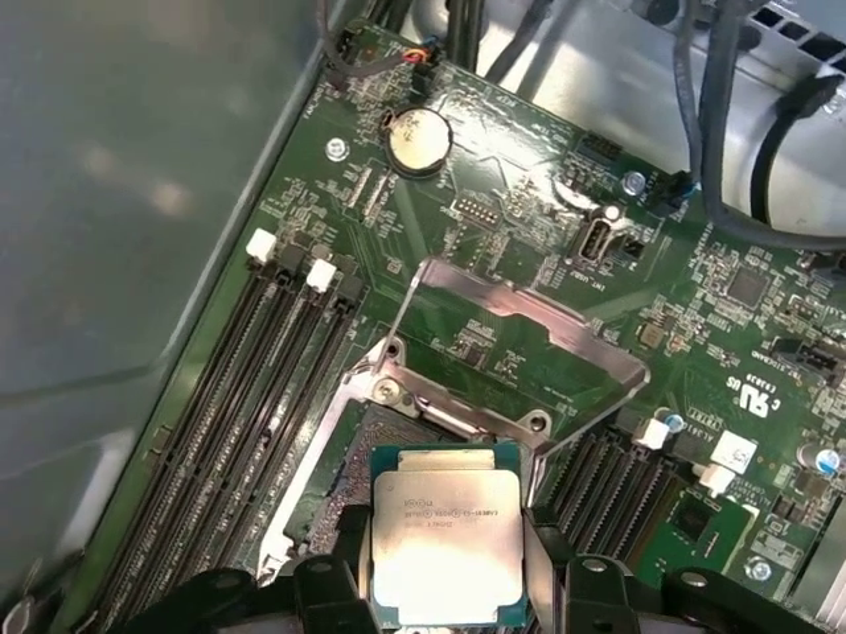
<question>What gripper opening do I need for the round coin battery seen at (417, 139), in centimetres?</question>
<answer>2.3</answer>
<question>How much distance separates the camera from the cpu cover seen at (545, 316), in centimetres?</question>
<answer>17.8</answer>
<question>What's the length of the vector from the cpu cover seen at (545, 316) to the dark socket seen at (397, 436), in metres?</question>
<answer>0.064</answer>
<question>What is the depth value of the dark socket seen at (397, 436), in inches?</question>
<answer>6.9</answer>
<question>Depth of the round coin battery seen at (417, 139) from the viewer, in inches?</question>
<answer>6.7</answer>
